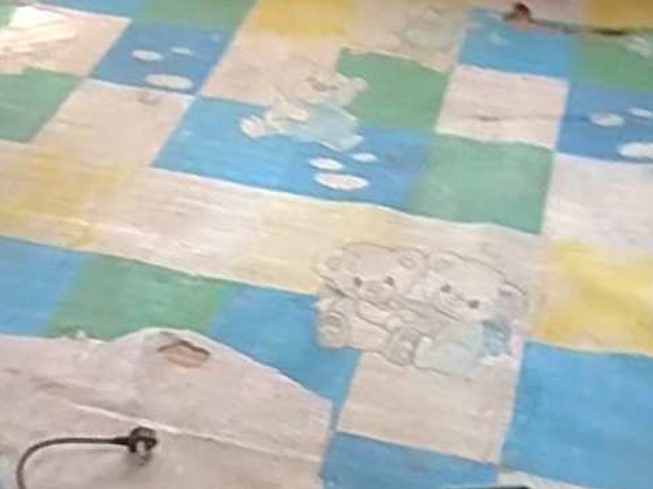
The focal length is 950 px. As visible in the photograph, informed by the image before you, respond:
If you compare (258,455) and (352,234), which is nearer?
(258,455)

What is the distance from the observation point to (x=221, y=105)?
1.489 metres

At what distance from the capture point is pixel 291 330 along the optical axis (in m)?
1.118

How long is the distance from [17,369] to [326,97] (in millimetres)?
672

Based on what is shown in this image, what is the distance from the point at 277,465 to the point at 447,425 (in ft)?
0.635

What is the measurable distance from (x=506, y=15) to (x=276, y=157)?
0.568 m

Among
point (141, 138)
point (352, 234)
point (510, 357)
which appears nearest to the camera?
point (510, 357)

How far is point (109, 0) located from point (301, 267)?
756mm

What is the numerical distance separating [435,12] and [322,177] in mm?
500

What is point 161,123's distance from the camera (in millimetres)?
1441

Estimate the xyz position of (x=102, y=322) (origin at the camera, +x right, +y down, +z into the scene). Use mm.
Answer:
(-266, 93, 1118)

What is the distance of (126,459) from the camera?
0.959m

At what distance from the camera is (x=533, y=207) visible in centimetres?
131.1

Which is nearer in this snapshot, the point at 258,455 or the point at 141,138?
the point at 258,455

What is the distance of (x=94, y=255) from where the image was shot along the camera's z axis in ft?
3.987

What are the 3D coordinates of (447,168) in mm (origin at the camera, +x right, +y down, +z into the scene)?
(173, -106, 1368)

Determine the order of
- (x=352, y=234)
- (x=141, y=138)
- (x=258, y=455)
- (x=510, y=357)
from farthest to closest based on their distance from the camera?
(x=141, y=138), (x=352, y=234), (x=510, y=357), (x=258, y=455)

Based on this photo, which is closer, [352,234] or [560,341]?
[560,341]

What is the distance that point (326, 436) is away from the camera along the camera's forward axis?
100.3 cm

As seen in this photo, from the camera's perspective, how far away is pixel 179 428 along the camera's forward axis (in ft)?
3.287

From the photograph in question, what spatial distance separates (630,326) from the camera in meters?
1.122

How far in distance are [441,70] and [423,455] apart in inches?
30.23

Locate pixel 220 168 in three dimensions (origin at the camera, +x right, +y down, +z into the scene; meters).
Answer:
(-0.153, -0.107, 1.374)
